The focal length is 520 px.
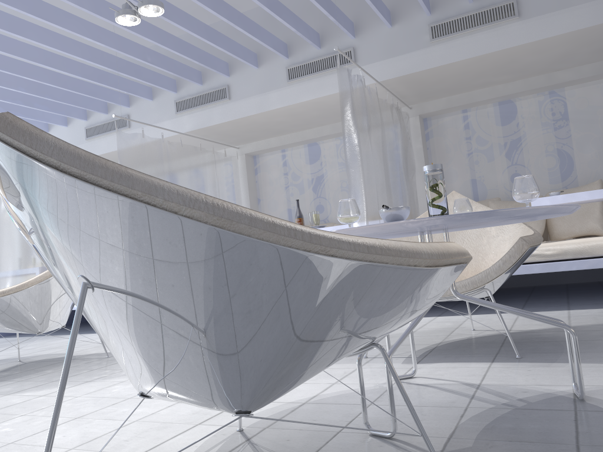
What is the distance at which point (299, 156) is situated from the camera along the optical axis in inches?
252

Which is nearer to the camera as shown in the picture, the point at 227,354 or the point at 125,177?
the point at 125,177

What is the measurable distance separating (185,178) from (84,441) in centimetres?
415

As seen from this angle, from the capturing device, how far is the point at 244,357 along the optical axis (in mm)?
843

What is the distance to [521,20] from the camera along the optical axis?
417cm

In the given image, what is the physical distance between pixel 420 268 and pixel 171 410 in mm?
1279

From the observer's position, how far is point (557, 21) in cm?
405

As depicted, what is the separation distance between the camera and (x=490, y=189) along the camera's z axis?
17.7 feet

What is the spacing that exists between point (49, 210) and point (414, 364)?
57.0 inches

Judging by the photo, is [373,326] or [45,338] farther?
[45,338]

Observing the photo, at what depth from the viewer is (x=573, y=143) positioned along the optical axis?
5.06 m

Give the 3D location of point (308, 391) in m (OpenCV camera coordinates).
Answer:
(0.03, 0.59, 1.88)

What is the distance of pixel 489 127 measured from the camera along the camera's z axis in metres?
5.41

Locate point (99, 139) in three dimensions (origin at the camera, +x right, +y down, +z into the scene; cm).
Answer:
(-242, -104, 626)

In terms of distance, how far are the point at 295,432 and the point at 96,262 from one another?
834 mm

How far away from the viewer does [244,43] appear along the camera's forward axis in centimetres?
535

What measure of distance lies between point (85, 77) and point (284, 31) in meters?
1.98

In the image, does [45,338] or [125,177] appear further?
[45,338]

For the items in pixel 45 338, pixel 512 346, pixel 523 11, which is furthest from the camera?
pixel 45 338

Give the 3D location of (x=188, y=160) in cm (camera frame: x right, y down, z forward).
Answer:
(-122, -70, 564)

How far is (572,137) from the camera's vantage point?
506cm

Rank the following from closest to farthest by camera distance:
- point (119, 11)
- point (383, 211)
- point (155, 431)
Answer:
point (383, 211), point (155, 431), point (119, 11)

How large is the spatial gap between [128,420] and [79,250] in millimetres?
1093
